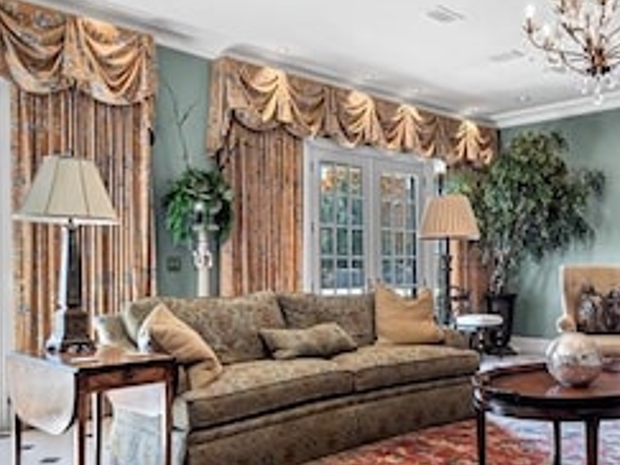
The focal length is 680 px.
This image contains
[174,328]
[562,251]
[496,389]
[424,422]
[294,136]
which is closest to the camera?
[496,389]

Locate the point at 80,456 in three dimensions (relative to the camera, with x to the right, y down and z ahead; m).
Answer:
(-0.88, 0.87, 2.67)

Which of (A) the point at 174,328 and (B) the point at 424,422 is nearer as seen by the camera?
(A) the point at 174,328

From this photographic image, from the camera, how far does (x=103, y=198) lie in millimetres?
3127

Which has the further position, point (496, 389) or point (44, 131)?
point (44, 131)

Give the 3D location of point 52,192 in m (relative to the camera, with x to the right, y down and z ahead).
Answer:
(-1.10, -0.16, 3.05)

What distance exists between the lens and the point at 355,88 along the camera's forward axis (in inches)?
263

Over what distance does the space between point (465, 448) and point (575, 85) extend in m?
4.33

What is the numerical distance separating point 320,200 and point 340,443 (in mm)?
3206

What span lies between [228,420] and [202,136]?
289 centimetres

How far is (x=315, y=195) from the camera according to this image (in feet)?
20.9

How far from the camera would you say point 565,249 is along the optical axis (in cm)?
734

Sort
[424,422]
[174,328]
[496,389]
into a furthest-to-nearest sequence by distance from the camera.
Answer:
[424,422] → [174,328] → [496,389]

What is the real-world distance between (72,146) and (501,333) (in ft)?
16.2

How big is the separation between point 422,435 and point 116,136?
9.51ft

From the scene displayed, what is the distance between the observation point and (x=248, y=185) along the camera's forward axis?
5751mm

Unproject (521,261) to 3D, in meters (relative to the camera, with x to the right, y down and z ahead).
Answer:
(2.45, 0.35, 7.70)

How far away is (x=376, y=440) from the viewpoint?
149 inches

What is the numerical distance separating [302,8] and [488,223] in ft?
12.0

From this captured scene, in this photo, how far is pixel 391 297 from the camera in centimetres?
467

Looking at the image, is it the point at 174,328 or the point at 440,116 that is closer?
the point at 174,328

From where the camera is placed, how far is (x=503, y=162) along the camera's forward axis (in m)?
7.34

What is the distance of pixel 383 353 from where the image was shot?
13.5 feet
